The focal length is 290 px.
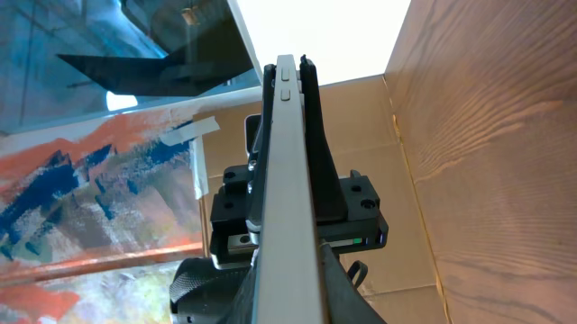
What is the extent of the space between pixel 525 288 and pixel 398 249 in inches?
13.88

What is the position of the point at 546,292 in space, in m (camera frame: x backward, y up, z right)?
(-0.369, -0.168, 0.332)

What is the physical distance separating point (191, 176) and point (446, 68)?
671 mm

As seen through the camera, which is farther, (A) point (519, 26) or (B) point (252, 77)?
(B) point (252, 77)

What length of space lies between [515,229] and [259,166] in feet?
1.437

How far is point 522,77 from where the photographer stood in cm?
34.1

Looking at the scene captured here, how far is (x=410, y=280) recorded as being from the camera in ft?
2.413

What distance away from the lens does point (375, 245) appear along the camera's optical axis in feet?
0.508

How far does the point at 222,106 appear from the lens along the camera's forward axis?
88.4 centimetres

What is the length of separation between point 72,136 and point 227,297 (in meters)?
0.949

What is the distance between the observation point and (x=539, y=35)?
308 millimetres

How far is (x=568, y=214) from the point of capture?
0.316 m

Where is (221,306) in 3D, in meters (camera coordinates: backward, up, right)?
(-0.202, -0.101, -0.045)

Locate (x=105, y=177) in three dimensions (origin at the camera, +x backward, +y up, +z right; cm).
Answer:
(-84.8, -5.0, -52.5)

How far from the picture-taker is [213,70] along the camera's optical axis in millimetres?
796

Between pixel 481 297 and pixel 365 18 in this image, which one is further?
pixel 365 18

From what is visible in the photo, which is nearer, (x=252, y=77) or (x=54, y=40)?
(x=54, y=40)

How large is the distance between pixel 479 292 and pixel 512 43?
0.440 meters

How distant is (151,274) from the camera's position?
0.775 metres

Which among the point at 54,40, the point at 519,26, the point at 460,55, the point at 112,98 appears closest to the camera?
the point at 519,26

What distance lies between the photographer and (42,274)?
791mm

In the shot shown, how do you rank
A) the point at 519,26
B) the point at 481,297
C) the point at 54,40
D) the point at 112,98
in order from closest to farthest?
1. the point at 519,26
2. the point at 481,297
3. the point at 54,40
4. the point at 112,98

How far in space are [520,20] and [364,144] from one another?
505mm
